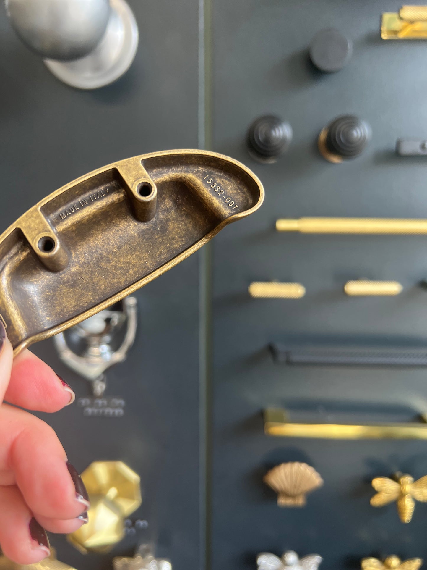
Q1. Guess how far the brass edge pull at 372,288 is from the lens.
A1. 37.9 cm

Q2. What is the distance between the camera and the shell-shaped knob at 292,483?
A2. 41.7 cm

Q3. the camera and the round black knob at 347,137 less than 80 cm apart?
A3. yep

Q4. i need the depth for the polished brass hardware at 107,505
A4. 42.6 cm

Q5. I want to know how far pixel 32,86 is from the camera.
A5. 38.1 cm

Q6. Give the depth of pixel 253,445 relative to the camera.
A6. 43.5 cm

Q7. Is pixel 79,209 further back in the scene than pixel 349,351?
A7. nope

